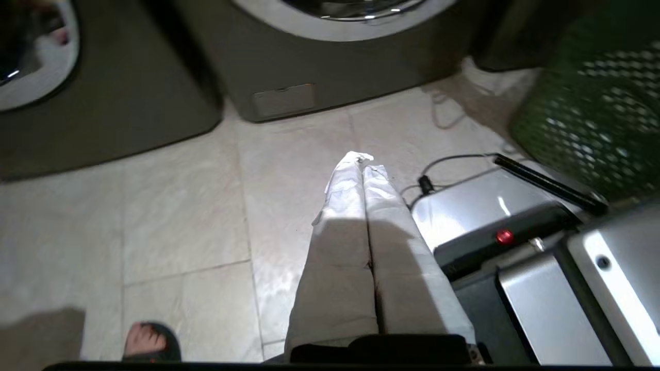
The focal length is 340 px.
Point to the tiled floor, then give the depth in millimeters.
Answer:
(180, 216), 1053 millimeters

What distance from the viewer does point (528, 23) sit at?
894mm

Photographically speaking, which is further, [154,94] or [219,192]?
[219,192]

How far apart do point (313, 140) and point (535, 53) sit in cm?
72.3

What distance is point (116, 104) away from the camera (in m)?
0.886

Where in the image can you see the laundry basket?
(593,108)

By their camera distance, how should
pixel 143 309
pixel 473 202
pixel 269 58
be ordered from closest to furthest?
pixel 473 202
pixel 269 58
pixel 143 309

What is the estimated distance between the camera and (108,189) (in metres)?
1.122

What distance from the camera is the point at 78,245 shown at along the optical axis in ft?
3.526

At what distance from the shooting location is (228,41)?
2.447 ft

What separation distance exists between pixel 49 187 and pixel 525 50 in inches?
63.19

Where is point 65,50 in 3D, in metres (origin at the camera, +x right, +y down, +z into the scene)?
(-0.535, -0.286, 0.691)

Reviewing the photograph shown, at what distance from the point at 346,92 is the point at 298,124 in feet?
0.620

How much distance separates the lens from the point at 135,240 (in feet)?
3.447

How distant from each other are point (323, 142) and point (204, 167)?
1.283 ft

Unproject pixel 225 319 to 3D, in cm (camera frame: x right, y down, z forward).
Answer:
(-28.7, 36.0, 94.2)

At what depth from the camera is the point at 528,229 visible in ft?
1.918

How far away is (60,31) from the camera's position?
2.135 ft
